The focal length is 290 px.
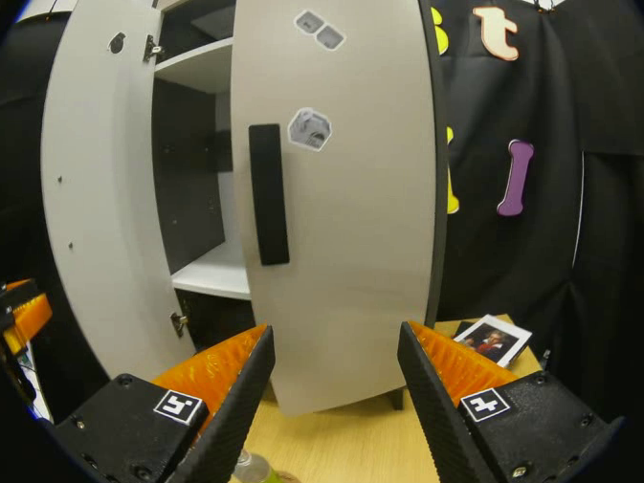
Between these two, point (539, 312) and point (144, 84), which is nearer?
point (144, 84)

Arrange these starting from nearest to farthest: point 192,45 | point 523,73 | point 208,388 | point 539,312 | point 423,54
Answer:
point 208,388
point 423,54
point 192,45
point 523,73
point 539,312

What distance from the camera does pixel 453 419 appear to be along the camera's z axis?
6.7 centimetres

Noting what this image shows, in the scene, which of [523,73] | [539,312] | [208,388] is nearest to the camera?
[208,388]

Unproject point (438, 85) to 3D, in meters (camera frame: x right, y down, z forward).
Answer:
(0.155, -0.234, 0.306)

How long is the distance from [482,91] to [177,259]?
3.509 feet

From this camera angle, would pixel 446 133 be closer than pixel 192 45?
Yes

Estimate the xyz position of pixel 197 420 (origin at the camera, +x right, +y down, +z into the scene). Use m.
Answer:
(-0.039, 0.064, 0.065)

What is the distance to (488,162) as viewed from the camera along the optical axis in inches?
32.18

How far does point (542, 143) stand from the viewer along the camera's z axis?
2.491ft

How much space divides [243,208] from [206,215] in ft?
1.359

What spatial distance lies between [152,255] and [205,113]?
391mm

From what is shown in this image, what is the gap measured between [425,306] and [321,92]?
0.356 meters

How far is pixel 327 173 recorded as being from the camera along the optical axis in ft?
0.970

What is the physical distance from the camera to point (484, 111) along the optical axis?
0.760 meters

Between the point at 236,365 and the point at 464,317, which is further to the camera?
the point at 464,317

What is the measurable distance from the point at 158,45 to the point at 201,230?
493 mm

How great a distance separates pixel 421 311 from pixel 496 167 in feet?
2.388

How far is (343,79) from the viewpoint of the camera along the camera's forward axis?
0.270 m

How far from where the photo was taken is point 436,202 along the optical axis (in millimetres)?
360

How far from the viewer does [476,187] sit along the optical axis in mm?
852

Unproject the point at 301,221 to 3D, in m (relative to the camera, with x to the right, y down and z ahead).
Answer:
(-0.021, -0.023, 0.299)

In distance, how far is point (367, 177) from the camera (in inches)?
12.38
